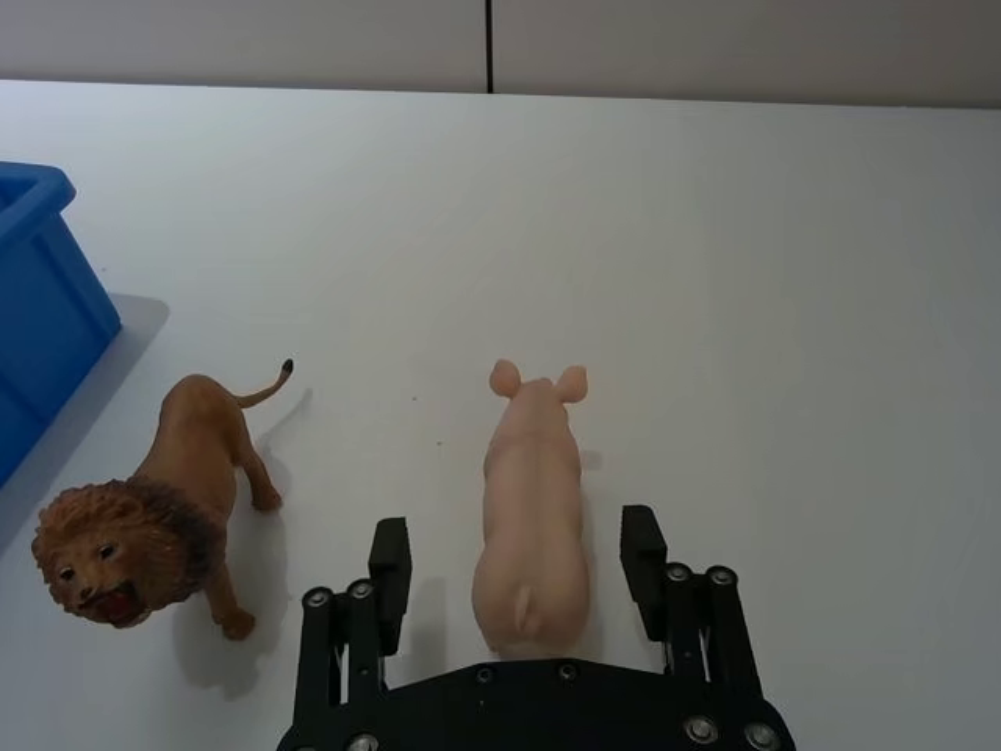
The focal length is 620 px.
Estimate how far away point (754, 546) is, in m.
0.200
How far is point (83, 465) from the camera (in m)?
0.226
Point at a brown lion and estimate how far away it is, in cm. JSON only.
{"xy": [150, 501], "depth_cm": 14.5}
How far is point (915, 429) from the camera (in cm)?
23.1
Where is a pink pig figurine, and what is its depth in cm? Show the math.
Pixel: (534, 471)
Endpoints: (484, 509), (582, 509)
Size in the image = 582 − 484 = 98 px
Physical size ≈ 2.7 cm
Depth = focal length × physical size ÷ size in the image = 620 × 2.7 ÷ 98 = 17.1 cm
